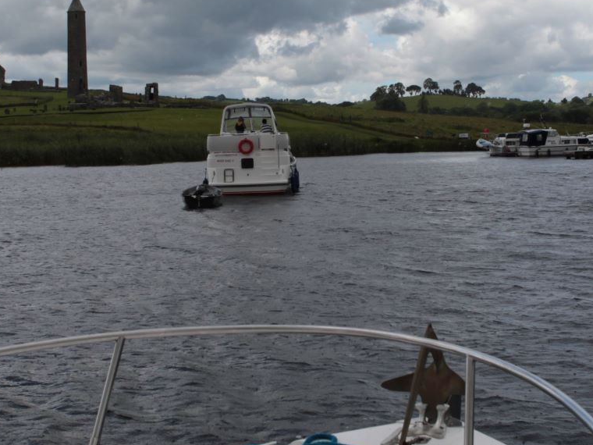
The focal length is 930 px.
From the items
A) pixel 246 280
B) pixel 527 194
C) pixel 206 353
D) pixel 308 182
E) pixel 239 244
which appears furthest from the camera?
pixel 308 182

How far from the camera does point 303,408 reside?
13296 mm

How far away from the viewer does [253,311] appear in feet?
69.1

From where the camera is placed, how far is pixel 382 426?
7.55 m

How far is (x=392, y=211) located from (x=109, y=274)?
66.0ft

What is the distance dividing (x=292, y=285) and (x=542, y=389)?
66.3 ft

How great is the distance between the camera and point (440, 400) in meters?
7.30

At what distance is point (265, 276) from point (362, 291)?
12.0ft

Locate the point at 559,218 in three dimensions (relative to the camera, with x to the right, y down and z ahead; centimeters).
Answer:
(1128, -16, 3932)

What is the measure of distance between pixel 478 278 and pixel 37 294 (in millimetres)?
11177

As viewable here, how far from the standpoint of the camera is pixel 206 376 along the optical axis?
1507 centimetres

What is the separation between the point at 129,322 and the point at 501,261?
12272 mm

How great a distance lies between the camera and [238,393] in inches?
558

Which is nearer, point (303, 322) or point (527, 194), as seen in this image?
point (303, 322)

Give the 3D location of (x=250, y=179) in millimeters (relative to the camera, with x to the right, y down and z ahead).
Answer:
(-2559, -2495, 52850)

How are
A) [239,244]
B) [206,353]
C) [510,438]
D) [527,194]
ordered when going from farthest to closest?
[527,194], [239,244], [206,353], [510,438]

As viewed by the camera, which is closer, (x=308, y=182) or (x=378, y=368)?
(x=378, y=368)

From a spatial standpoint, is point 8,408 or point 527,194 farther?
point 527,194

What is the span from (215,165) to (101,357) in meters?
36.3

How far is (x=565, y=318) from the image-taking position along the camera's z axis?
1894 cm

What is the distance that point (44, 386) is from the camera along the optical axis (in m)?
14.8

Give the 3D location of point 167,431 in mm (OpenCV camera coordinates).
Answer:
(-1653, 2690, 12470)

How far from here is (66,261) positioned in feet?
95.1
